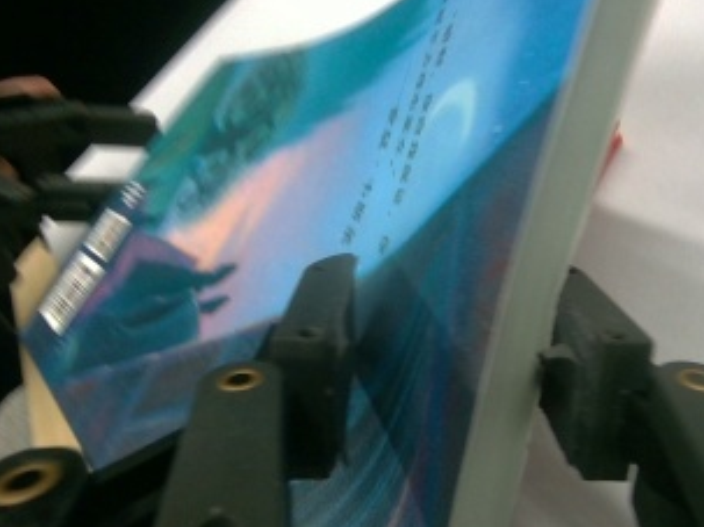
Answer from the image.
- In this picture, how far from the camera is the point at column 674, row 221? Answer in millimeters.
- 140 mm.
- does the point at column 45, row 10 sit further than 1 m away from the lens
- No.
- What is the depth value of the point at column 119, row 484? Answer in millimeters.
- 65 mm.
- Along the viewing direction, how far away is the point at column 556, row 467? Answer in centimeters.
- 12.6 cm.
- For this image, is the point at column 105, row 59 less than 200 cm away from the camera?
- Yes.
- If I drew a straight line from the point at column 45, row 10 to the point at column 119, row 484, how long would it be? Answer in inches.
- 33.5 in.
